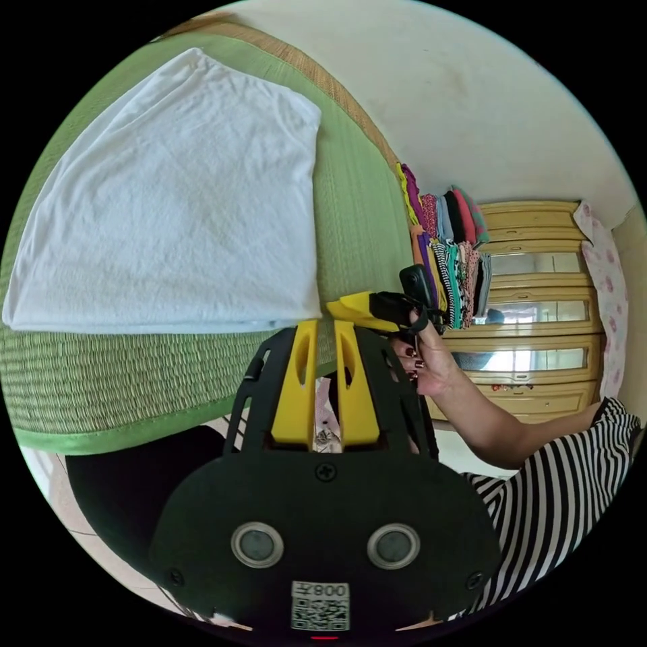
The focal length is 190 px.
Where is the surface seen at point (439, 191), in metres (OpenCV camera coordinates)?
(1.076, -1.319, 1.325)

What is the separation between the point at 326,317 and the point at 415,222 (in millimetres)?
1165

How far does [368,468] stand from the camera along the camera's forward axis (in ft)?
0.15

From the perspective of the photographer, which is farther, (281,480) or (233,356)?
(233,356)

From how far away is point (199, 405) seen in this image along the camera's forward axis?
174 millimetres

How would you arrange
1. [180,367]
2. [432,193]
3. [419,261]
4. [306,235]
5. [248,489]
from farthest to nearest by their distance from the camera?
[432,193]
[419,261]
[306,235]
[180,367]
[248,489]

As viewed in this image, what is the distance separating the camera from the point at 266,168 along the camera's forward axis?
212 millimetres

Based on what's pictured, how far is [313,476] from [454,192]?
203.8 cm

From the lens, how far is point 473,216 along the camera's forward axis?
1146 mm

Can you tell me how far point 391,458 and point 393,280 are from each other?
636 millimetres

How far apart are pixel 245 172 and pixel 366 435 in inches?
11.95

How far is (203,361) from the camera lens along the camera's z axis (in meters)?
0.19

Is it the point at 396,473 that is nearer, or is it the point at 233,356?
the point at 396,473

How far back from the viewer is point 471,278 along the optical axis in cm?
85.3

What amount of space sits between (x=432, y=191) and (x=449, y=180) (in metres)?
0.21

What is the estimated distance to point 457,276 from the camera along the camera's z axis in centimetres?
86.0

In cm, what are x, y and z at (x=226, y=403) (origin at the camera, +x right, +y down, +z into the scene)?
(-12.3, 9.0, 20.1)

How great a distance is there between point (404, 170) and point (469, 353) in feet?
5.86

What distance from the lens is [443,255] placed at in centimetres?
88.1

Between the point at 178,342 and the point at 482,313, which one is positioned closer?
the point at 178,342

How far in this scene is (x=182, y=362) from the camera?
0.17 meters

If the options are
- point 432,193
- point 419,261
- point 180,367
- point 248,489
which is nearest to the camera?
point 248,489

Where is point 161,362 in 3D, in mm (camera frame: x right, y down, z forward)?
(-172, 35, 149)
